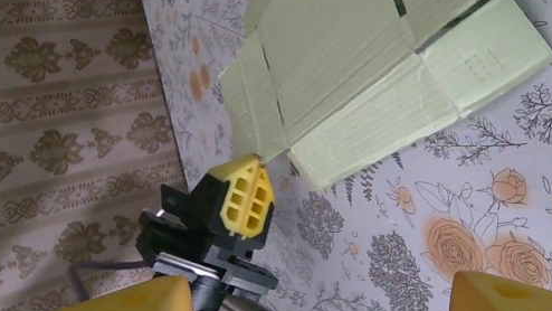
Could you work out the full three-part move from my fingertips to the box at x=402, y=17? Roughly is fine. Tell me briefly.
About 4 cm right, 3 cm up and 13 cm forward.
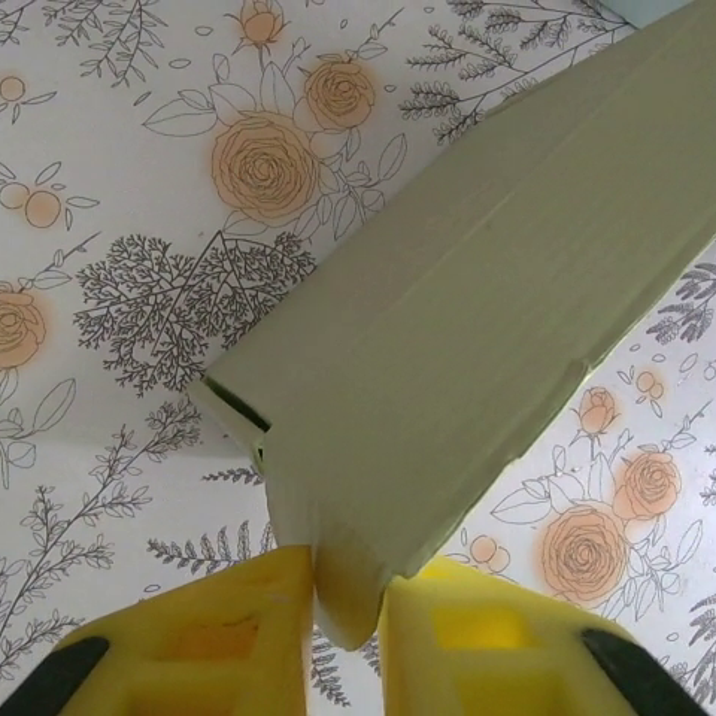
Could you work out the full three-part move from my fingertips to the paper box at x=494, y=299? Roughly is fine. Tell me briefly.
About 3 cm right, 4 cm up and 3 cm forward.
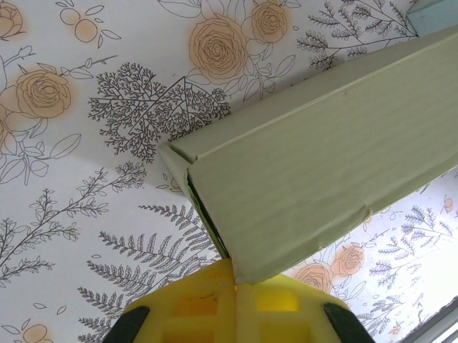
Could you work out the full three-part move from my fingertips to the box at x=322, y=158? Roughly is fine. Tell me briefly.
About 3 cm right, 3 cm up and 2 cm forward.
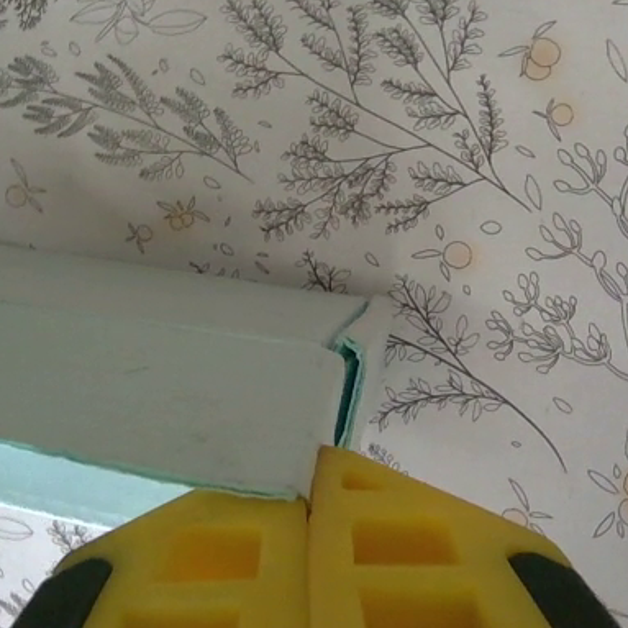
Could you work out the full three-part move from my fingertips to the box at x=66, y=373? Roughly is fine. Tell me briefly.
About 4 cm left, 1 cm up and 1 cm forward.
